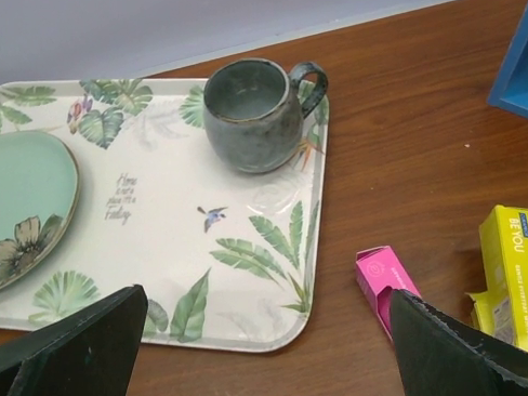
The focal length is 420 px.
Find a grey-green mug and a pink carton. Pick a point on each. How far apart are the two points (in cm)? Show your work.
Grey-green mug: at (262, 134), depth: about 37.5 cm
Pink carton: at (382, 274), depth: about 34.7 cm
Gap in the image plane: about 15.7 cm
Depth gap = 37.5 - 34.7 = 2.8 cm
Total distance = sqrt(gap in the image plane^2 + depth gap^2) = sqrt(15.7^2 + 2.8^2) = 15.9 cm
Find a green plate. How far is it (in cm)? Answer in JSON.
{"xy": [7, 194], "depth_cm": 45.9}
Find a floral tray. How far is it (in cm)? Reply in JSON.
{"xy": [219, 242], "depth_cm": 41.3}
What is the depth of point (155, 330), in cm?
38.2
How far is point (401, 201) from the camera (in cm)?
41.6
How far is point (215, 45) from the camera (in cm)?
55.6
